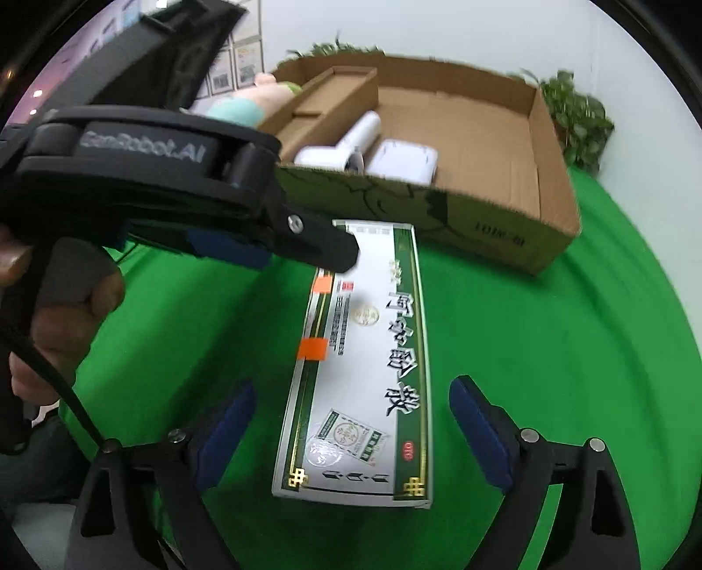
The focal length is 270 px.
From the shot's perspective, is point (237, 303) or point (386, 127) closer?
point (237, 303)

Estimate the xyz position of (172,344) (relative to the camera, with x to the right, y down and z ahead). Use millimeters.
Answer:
(-142, 33, 174)

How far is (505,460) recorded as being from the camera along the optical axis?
6.0 centimetres

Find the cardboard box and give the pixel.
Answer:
(505, 219)

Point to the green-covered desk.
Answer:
[549,350]

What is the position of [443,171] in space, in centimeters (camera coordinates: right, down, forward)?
(8.9, -12.8, 22.7)

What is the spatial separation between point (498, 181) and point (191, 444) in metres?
0.30

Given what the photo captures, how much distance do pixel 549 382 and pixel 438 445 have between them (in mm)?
94

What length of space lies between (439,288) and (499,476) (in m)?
0.15

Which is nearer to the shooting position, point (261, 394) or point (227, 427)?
point (227, 427)

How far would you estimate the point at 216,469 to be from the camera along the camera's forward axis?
66mm

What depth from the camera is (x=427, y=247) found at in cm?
21.7

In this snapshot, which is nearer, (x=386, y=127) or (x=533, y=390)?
(x=533, y=390)

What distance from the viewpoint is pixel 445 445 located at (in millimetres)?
129

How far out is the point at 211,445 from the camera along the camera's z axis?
6.7 centimetres

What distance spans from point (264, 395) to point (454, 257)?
0.589ft

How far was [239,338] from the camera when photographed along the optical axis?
7.01 inches

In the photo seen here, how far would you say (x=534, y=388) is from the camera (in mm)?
143

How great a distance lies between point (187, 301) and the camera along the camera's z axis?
0.20 metres
